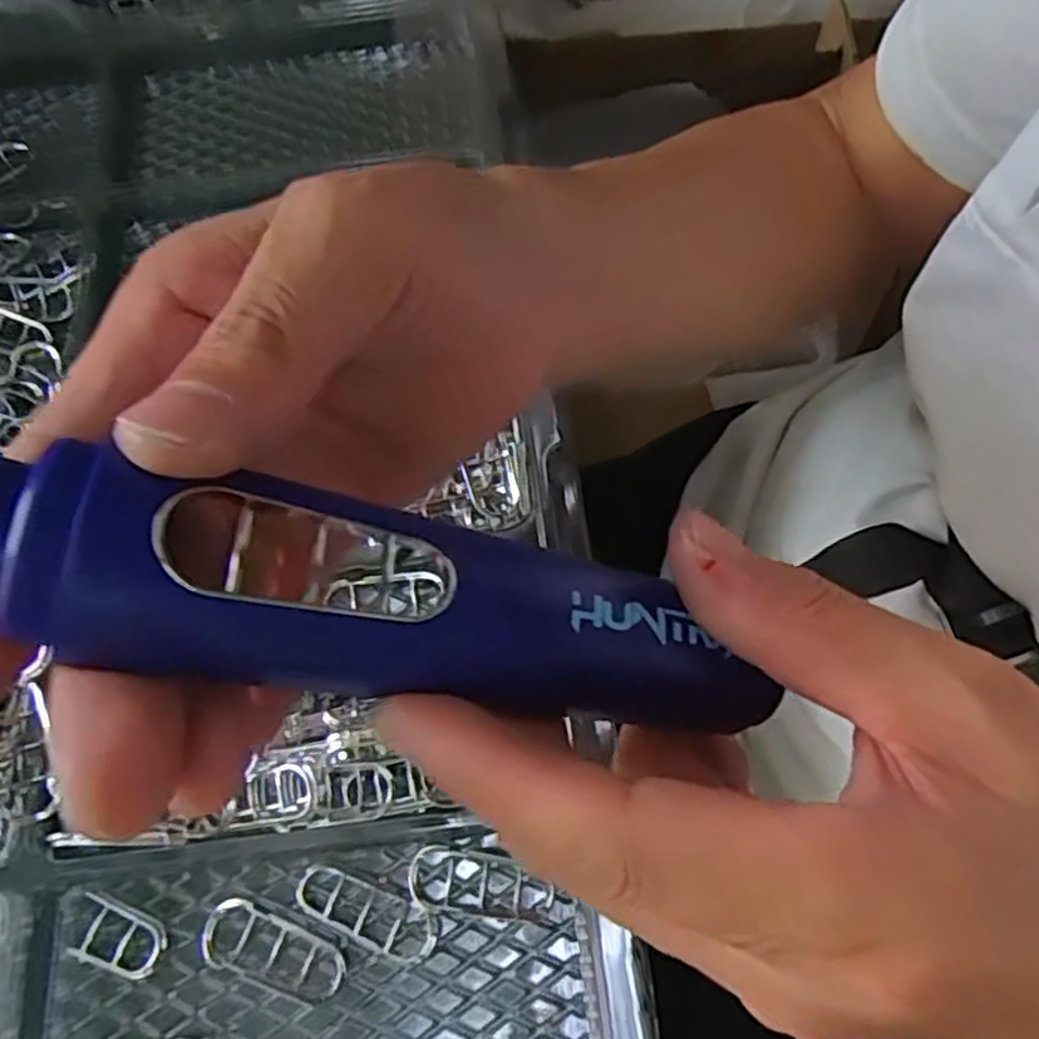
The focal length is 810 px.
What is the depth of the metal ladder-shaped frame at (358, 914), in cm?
29.3
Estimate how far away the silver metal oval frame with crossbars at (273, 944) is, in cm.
29.0
